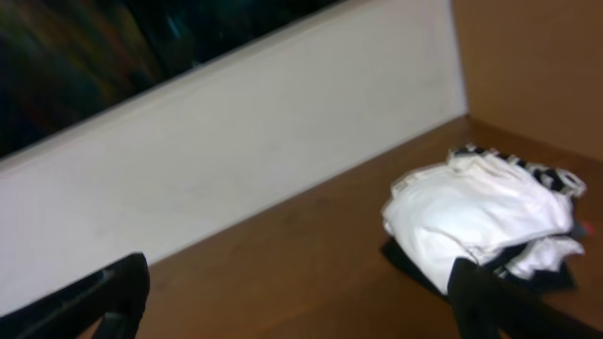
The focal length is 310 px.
What is the distance between the point at (316, 73) and the point at (252, 132), measured point to point, in millimetres? Digits only. -> 199
how far away is the point at (192, 50) from the camera in this shot
Report lengths in millimetres. Digits only. -> 756
For this image, determine the depth of the point at (160, 315). Report lengths in millimetres. Digits only. -> 620
So how far away from us is the point at (560, 119) in this picture, in millimetres? Digits only. -> 556
Along the viewing direction, how far away is the point at (252, 132), in millimetres? Digits only. -> 715
How far away does the point at (316, 73) sit from the point where this was shot, in millimetres? Digits only. -> 694
